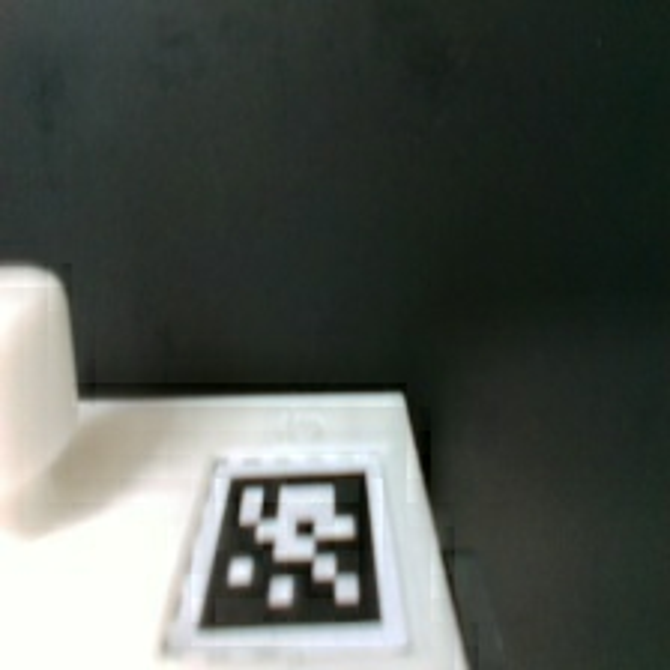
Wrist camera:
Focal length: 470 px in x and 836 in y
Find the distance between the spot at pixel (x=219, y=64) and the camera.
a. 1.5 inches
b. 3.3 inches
b.
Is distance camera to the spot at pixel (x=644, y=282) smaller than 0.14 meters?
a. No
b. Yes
b.
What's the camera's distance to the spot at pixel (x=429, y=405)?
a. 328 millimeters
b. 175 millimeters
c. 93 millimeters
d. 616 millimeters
c.
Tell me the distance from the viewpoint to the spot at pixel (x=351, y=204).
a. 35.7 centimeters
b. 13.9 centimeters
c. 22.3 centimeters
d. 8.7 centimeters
d.
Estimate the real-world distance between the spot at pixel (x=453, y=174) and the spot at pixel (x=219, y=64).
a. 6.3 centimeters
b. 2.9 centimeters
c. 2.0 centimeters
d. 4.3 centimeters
d.
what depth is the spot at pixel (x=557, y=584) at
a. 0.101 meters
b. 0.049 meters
a.
